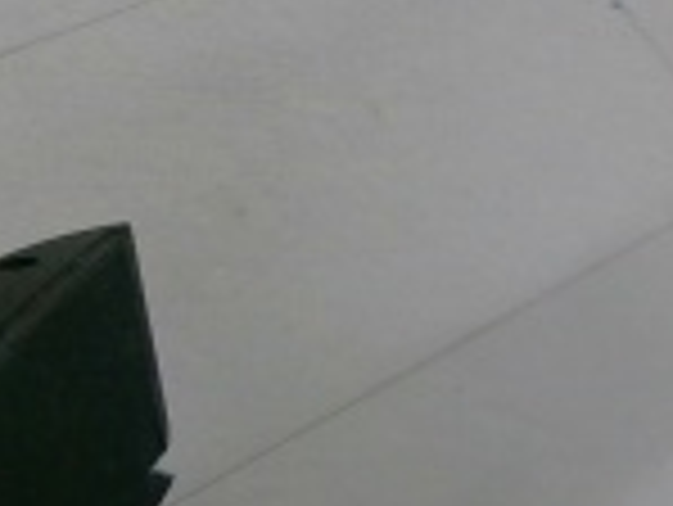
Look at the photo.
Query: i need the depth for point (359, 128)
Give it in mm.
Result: 199 mm
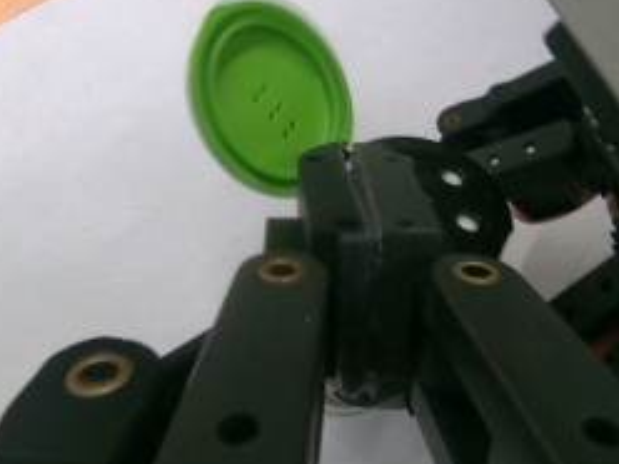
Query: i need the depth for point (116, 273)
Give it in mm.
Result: 212 mm
